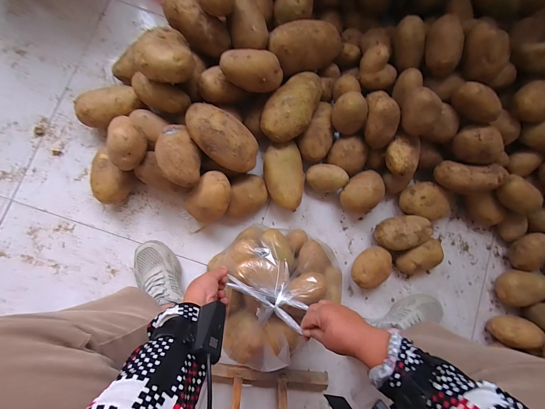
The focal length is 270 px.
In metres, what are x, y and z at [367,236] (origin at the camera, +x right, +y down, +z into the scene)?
(0.251, 0.084, 0.709)

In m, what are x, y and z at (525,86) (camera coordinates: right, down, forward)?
(0.566, -0.264, 0.596)

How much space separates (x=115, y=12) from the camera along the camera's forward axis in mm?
750

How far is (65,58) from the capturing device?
2.359ft

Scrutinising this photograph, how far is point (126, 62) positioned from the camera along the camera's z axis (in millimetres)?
663

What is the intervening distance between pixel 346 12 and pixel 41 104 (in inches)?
32.89

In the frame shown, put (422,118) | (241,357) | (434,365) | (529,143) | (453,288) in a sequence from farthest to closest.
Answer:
1. (453,288)
2. (529,143)
3. (422,118)
4. (241,357)
5. (434,365)

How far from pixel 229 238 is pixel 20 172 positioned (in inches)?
21.77

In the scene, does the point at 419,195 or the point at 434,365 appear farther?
the point at 419,195

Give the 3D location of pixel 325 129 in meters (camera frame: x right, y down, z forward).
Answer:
(0.130, -0.183, 0.652)

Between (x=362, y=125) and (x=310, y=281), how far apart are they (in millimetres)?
381

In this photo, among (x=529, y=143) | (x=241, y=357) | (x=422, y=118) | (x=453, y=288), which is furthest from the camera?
(x=453, y=288)

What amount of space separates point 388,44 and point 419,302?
0.636 metres

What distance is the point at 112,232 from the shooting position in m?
0.668

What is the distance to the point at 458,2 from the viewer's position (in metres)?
0.641

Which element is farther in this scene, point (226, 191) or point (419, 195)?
point (419, 195)

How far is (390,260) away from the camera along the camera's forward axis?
0.650 meters

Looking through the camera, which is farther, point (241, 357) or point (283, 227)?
point (283, 227)

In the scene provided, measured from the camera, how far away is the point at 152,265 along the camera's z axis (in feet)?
2.030

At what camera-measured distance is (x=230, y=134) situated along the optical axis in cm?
56.2

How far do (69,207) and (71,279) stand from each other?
0.580 ft

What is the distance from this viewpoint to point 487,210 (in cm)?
67.8

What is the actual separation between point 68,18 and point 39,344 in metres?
0.866
